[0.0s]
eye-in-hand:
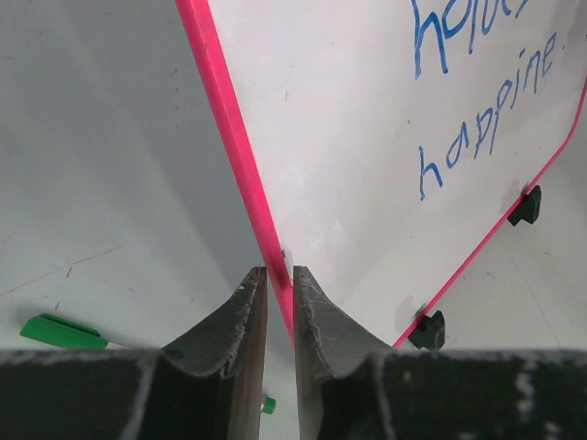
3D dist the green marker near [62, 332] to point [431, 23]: 10 inches
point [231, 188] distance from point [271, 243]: 7 inches
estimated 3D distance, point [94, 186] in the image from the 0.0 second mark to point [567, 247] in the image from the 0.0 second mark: 16 inches
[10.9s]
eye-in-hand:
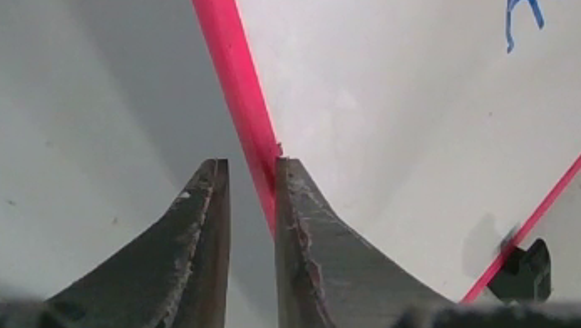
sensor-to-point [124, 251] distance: 4 inches
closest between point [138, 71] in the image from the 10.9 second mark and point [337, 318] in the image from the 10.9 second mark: point [337, 318] in the image from the 10.9 second mark
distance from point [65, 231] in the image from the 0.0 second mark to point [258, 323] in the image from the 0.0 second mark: 8 inches
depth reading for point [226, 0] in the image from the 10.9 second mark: 5 inches
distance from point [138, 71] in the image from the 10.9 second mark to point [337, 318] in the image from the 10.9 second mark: 9 inches
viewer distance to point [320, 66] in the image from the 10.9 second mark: 6 inches
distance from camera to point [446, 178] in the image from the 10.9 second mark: 9 inches
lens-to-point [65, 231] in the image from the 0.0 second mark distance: 10 inches
